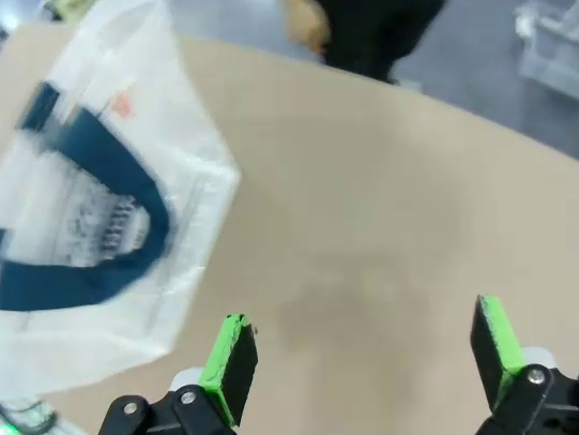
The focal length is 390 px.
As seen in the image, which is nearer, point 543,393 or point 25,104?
point 543,393

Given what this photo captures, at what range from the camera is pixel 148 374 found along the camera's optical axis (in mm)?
411

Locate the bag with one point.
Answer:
(89, 205)

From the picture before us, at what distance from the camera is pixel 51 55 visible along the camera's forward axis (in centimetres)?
49.7

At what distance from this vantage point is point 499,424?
0.070 m

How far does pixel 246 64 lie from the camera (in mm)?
506

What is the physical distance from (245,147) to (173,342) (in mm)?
255

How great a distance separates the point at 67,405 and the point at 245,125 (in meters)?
0.432

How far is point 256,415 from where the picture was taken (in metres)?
0.416

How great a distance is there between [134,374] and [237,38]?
4.930ft

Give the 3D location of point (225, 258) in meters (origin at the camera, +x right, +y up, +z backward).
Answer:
(-0.076, -0.049, -0.452)

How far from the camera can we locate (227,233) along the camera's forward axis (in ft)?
1.503

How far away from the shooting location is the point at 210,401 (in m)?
0.096

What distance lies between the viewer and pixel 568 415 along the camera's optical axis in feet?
0.247

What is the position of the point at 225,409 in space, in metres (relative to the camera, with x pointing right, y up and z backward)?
(-0.019, -0.057, -0.103)

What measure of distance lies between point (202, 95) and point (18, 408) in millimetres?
495
